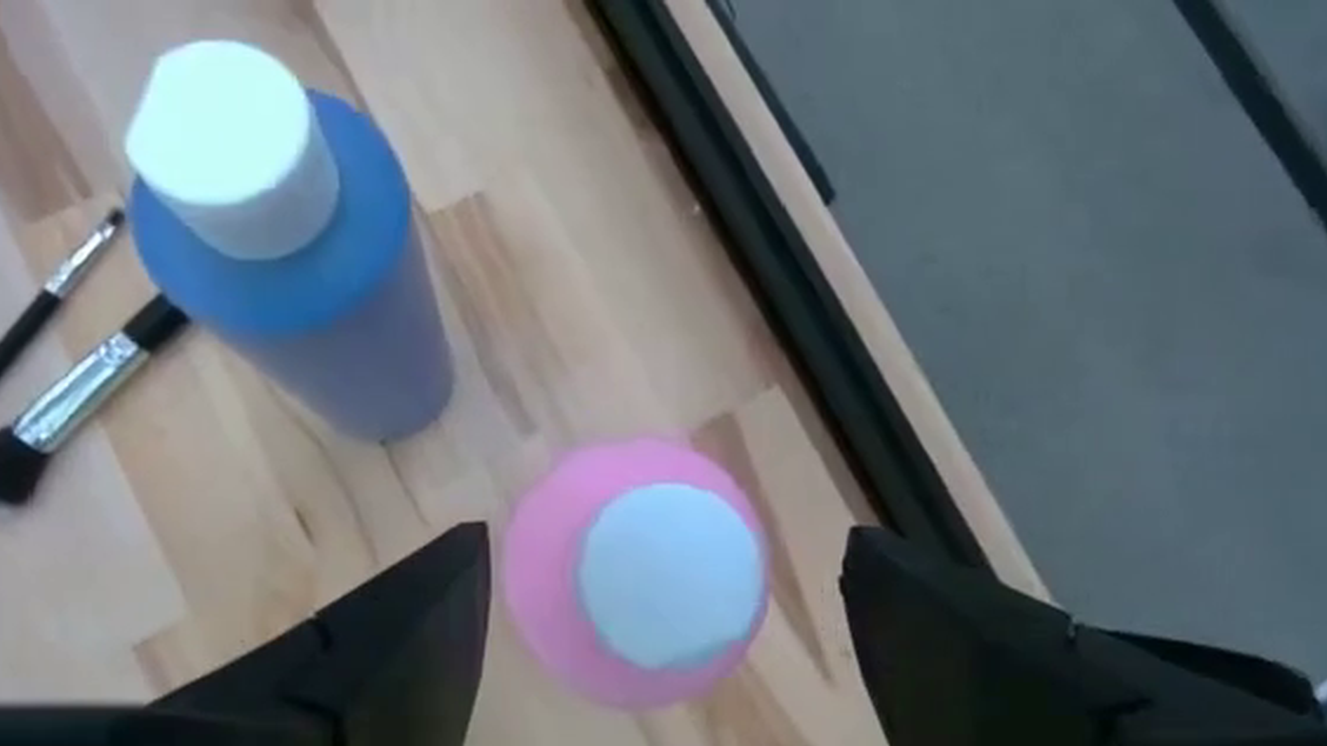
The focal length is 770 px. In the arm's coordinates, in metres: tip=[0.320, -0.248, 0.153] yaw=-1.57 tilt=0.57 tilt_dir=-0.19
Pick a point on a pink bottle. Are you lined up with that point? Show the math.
Pink bottle: at (631, 573)
Going straight down, the gripper lands at: (667, 558)
Error right in the picture: about -0.005 m
Error up in the picture: about -0.002 m
Picture right, in the arm's axes = (cos(yaw), sin(yaw)) = (cos(-1.57), sin(-1.57)) = (0.001, -1.000)
Picture up, in the arm's axes = (-sin(yaw), cos(yaw)) = (1.000, 0.001)
Move = error right * picture right + error up * picture up = -0.005 * (0.001, -1.000) + (-0.002) * (1.000, 0.001) = (-0.002, 0.005) m
New position = tip + move = (0.320, -0.248) + (-0.002, 0.005) = (0.318, -0.243) m
Distance to move = sqrt((-0.002)^2 + 0.005^2) = 0.005 m
Lined up (within 0.02 m)? 0.005 < 0.02, so yes
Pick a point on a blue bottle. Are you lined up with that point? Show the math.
Blue bottle: at (302, 236)
Going straight down, the gripper lands at: (667, 558)
Error right in the picture: about -0.058 m
Error up in the picture: about 0.054 m
Picture right, in the arm's axes = (cos(yaw), sin(yaw)) = (cos(-1.57), sin(-1.57)) = (0.001, -1.000)
Picture up, in the arm's axes = (-sin(yaw), cos(yaw)) = (1.000, 0.001)
Move = error right * picture right + error up * picture up = -0.058 * (0.001, -1.000) + 0.054 * (1.000, 0.001) = (0.054, 0.058) m
New position = tip + move = (0.320, -0.248) + (0.054, 0.058) = (0.374, -0.190) m
Distance to move = sqrt(0.054^2 + 0.058^2) = 0.079 m
Lined up (within 0.02 m)? 0.079 >= 0.02, so no
